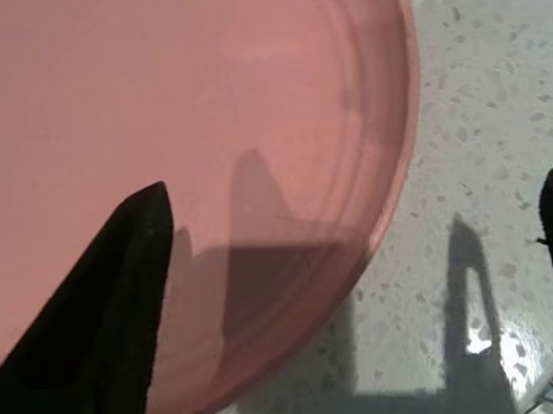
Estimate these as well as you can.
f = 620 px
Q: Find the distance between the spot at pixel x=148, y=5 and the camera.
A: 20.5 cm.
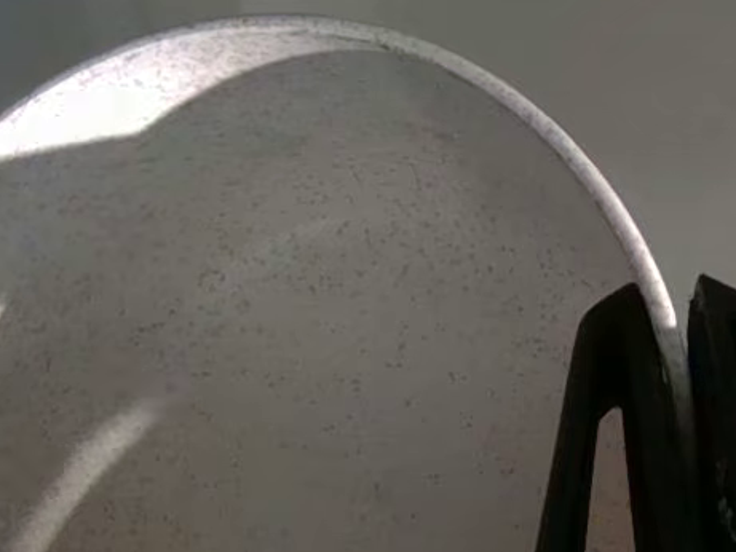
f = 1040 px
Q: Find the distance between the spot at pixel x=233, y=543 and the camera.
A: 18.6 cm.
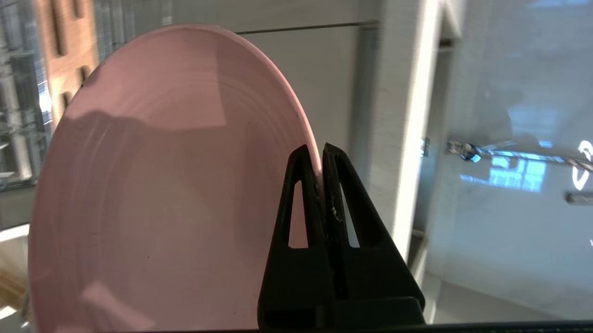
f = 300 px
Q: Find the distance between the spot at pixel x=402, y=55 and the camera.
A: 30.8 cm.
